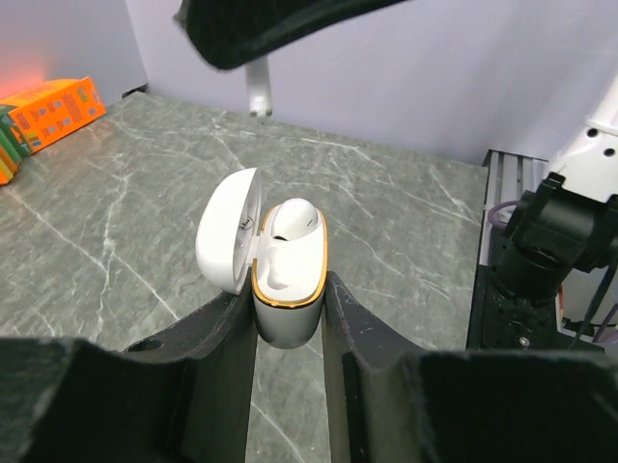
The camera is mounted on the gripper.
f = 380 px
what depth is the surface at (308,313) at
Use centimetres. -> 11.1 cm.
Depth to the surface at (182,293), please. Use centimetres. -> Somewhere near 41.8 cm.
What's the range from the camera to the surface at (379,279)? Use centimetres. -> Depth: 43.7 cm.
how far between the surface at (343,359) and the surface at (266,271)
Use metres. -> Roughly 0.047 m.
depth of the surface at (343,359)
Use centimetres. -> Somewhere near 7.3 cm.
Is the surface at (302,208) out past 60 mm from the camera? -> yes
